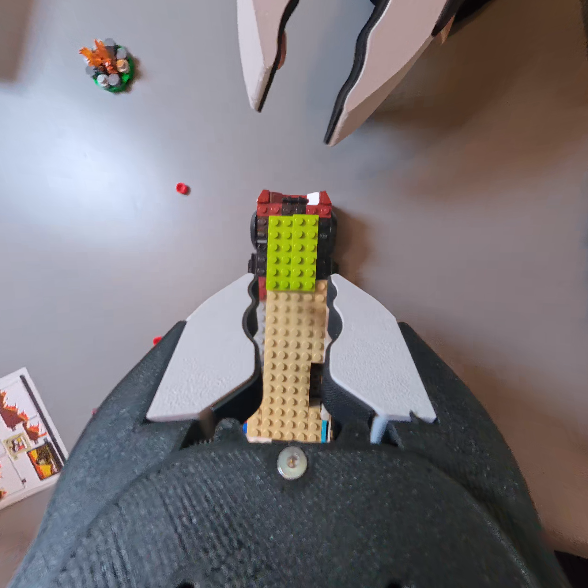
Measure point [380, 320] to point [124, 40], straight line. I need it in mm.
Approximately 266 millimeters.
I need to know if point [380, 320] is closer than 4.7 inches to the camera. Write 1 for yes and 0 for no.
1
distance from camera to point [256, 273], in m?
Approximately 0.17 meters.
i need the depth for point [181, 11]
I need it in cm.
Approximately 18 centimeters.
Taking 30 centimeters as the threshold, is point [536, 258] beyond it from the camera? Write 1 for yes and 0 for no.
0
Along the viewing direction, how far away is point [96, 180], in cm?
Approximately 19 centimeters.
